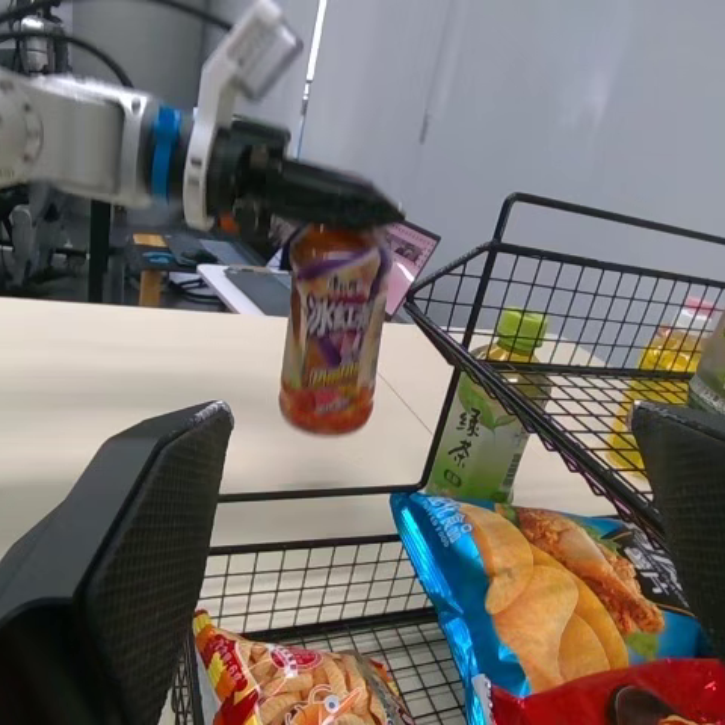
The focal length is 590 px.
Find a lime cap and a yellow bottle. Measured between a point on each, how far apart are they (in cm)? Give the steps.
Lime cap: pixel (523, 328), depth ≈ 37.1 cm
Yellow bottle: pixel (677, 348), depth ≈ 50.5 cm
Offset across the image ≈ 16.3 cm
Depth offset = 50.5 - 37.1 = 13.4 cm
Straight-line distance = sqrt(offset across the image^2 + depth offset^2) = sqrt(16.3^2 + 13.4^2) = 21.1 cm
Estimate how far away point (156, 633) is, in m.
0.07
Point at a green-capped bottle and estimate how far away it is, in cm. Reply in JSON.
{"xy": [482, 441], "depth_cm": 38.1}
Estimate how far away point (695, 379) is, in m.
0.25
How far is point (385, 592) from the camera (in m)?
0.34
